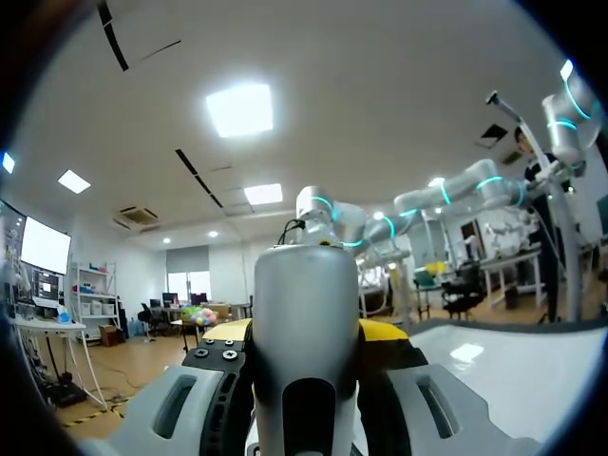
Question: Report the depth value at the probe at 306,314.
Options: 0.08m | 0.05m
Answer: 0.08m

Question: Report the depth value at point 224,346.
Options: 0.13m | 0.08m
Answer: 0.08m

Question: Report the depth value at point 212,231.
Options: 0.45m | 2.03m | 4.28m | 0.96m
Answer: 4.28m

